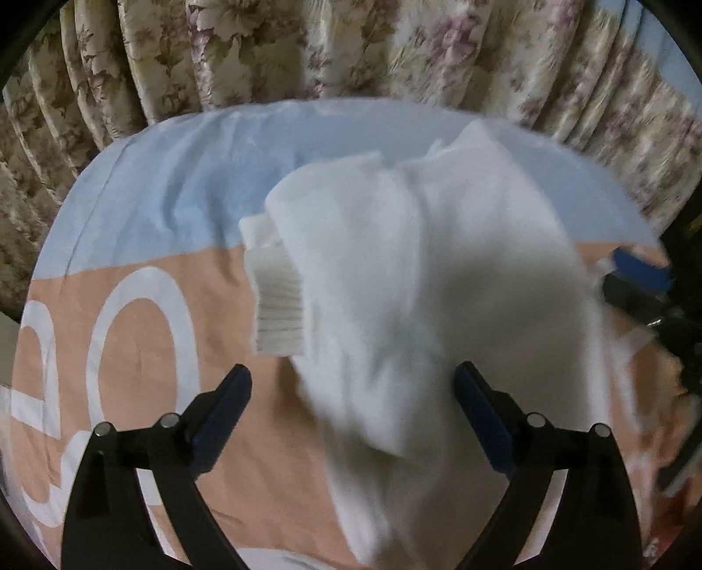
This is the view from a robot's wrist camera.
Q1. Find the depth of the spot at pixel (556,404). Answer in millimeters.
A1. 113 mm

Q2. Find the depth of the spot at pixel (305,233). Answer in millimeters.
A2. 125 mm

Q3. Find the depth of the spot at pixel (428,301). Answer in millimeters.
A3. 115 mm

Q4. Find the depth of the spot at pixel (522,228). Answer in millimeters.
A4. 140 mm

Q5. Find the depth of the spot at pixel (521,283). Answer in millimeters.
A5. 129 mm

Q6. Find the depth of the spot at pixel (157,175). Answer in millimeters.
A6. 198 mm

